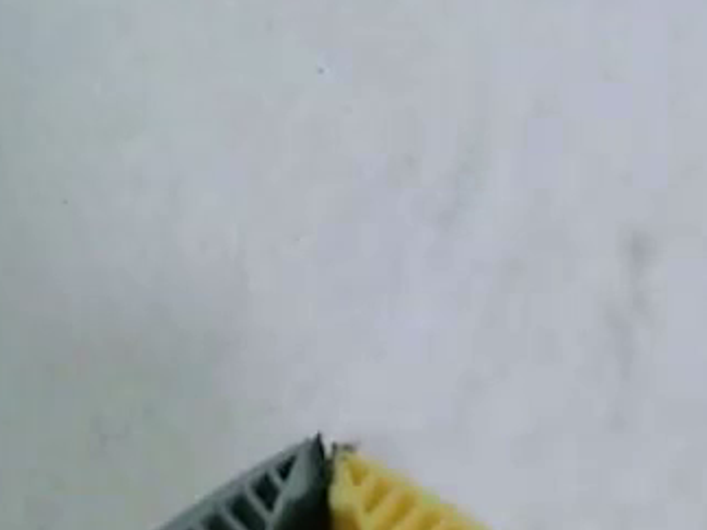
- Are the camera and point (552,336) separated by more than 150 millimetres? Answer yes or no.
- Yes.
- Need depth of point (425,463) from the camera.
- 18.8 centimetres.
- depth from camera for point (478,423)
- 19.1 centimetres.
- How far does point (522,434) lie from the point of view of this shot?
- 19.0 centimetres.
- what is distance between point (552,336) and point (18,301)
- 10.7 centimetres.
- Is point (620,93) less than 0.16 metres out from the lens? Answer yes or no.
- No.
